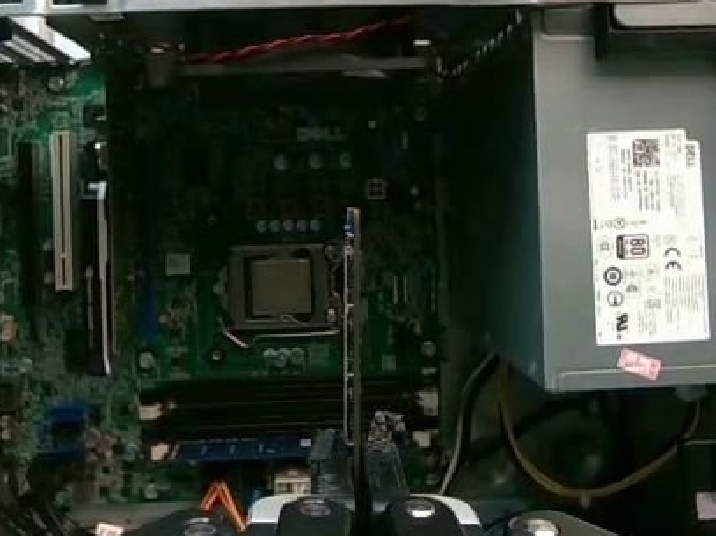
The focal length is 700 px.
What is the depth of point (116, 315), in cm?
31.8
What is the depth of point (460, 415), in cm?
39.0
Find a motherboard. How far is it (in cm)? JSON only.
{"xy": [173, 243], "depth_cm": 38.7}
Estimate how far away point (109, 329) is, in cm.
31.4
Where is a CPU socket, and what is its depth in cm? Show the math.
Location: (278, 282)
Edge pixels: (229, 288), (328, 288)
Size in the image = 328 − 229 = 99 px
Physical size ≈ 5.4 cm
Depth = focal length × physical size ÷ size in the image = 700 × 5.4 ÷ 99 = 38.2 cm
